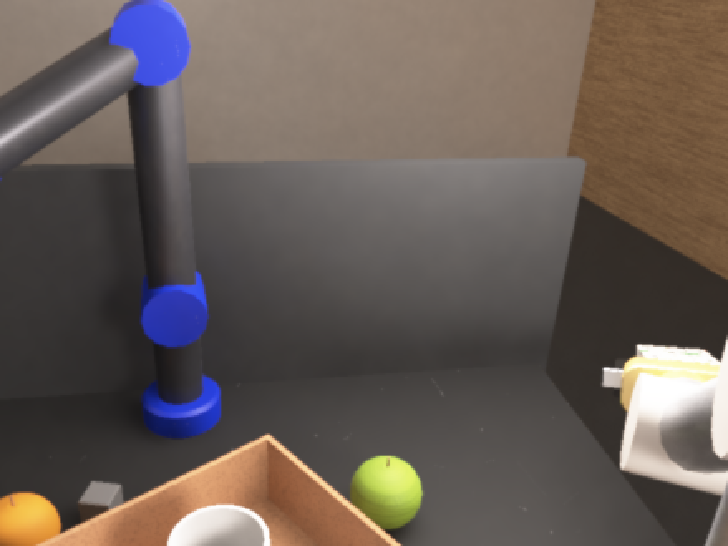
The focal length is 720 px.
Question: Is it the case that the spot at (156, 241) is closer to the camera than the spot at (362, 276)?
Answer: Yes

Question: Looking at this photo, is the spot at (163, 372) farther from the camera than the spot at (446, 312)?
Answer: No

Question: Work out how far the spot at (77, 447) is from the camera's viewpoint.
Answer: 0.749 m, roughly.

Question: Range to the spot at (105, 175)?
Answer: Approximately 0.733 m.

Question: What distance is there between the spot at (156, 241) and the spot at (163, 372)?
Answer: It comes to 0.152 m.

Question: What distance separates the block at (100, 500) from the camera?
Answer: I'd estimate 0.642 m.

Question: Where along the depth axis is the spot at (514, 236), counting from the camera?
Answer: Somewhere near 0.860 m.

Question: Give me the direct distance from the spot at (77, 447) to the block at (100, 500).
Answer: I get 0.127 m.

